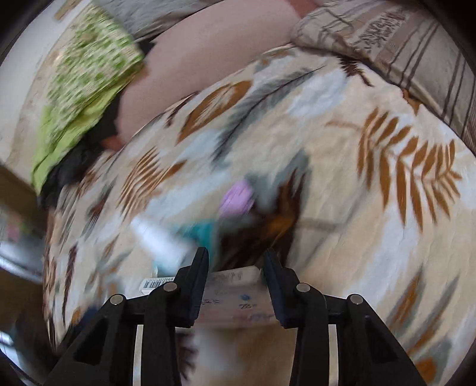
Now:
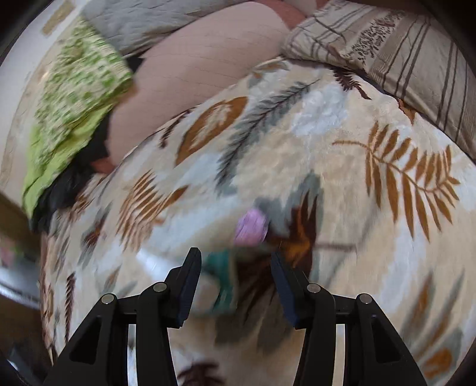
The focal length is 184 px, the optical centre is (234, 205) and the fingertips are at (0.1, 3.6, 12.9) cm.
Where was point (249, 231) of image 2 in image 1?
[233, 203]
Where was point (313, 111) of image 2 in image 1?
[311, 94]
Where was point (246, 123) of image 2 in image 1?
[247, 105]
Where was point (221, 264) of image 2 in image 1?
[205, 233]
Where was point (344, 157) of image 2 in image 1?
[337, 138]
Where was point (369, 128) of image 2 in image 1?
[367, 113]
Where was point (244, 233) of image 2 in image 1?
[229, 204]
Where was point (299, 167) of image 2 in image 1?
[290, 146]
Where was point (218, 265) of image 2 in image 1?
[201, 234]
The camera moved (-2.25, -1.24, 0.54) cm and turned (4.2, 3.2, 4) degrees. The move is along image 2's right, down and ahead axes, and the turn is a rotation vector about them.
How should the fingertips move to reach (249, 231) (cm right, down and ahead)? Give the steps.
In image 1: (233, 203)
Lens distortion: small
Corrected for the turn = (233, 203) rotated by (-4.2, -3.2, -4) degrees = (223, 217)
Parallax in x = 223 - 249 = -26 px
Pixels from centre = 223 - 234 = -11 px
Depth = (focal length * move right - pixels from centre * move ahead) / parallax = (184 * (-2.25) - (-11) * 0.54) / (-26) = (-414 - (-5.94)) / (-26) = -408.06 / (-26) = 15.7 cm
Right of the camera = (x - centre x) * depth / focal length = (249 - 234) * 15.7 / 184 = 1.3 cm
Down from the camera = (y - centre y) * depth / focal length = (231 - 205) * 15.7 / 184 = 2.2 cm
From the fingertips = (right, down, depth) - fingertips = (1.3, 2.2, 15.7) - (0.1, 3.6, 12.9) = (1.2, -1.4, 2.8) cm
Between the fingers? no
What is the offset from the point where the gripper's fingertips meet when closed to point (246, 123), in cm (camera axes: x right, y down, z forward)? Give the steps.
In image 1: (247, 105)
Lens distortion: large, but it has little effect on this depth
Corrected for the turn = (247, 105) rotated by (-4.2, -3.2, -4) degrees = (230, 122)
Parallax in x = 230 - 246 = -16 px
Pixels from centre = 230 - 234 = -4 px
Depth = (focal length * move right - pixels from centre * move ahead) / parallax = (184 * (-2.25) - (-4) * 0.54) / (-16) = (-414 - (-2.16)) / (-16) = -411.84 / (-16) = 25.7 cm
Right of the camera ~ 1.8 cm
Down from the camera ~ -12.4 cm
From the fingertips = (right, down, depth) - fingertips = (1.8, -12.4, 25.7) - (0.1, 3.6, 12.9) = (1.7, -16.0, 12.8) cm
Between the fingers? no
